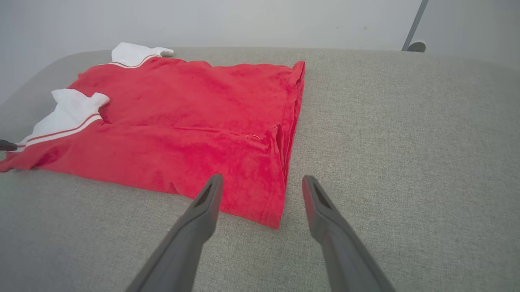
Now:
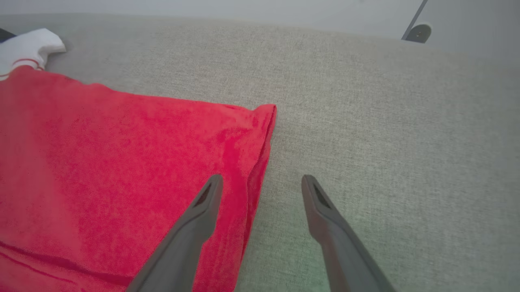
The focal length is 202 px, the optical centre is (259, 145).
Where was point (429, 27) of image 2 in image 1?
[423, 44]
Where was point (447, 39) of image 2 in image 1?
[440, 52]
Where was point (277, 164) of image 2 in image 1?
[315, 119]
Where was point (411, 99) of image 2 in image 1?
[401, 83]
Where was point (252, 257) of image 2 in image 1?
[305, 166]
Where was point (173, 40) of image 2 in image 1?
[236, 59]
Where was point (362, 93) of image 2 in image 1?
[367, 80]
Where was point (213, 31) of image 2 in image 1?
[262, 52]
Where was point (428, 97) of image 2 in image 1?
[413, 81]
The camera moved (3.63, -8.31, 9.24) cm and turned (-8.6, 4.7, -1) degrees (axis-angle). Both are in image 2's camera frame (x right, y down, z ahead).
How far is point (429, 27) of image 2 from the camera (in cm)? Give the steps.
Match in image 1: (423, 44)
Lens distortion: too large to triangulate
Depth ≈ 38.8 cm
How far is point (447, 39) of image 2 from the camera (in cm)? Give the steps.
Match in image 1: (440, 52)
Lens distortion: too large to triangulate
Depth ≈ 40.0 cm
